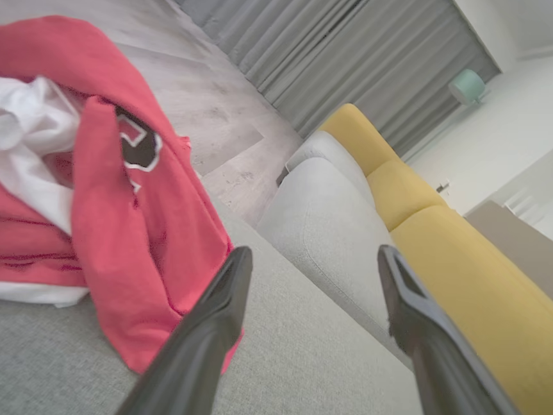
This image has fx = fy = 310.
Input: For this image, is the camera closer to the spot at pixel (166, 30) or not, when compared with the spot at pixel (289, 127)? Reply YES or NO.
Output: YES
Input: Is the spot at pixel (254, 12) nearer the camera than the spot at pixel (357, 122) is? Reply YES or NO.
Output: NO
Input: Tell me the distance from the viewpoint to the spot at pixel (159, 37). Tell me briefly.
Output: Looks like 2.13m.
